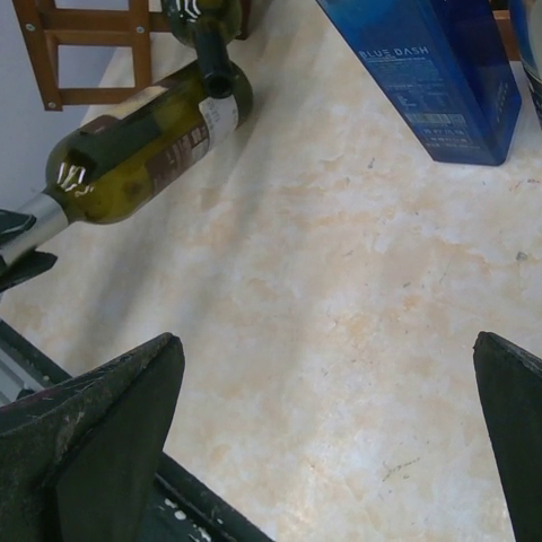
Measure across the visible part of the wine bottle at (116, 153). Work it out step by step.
Physical span ≈ 7.2 cm
Opposite edges: (94, 118), (145, 201)
Span in pixels = √((145 - 94)² + (201 - 118)²) = 97 px
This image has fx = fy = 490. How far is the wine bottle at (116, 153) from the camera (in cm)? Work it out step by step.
Depth = focal length · physical span / span in pixels = 490 · 7.2 / 97 = 36.4 cm
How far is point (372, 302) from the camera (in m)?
0.39
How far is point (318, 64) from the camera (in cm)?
48.9
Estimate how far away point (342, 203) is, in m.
0.43
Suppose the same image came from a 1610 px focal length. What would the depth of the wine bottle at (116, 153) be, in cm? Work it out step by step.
Depth = focal length · physical span / span in pixels = 1610 · 7.2 / 97 = 119.5 cm
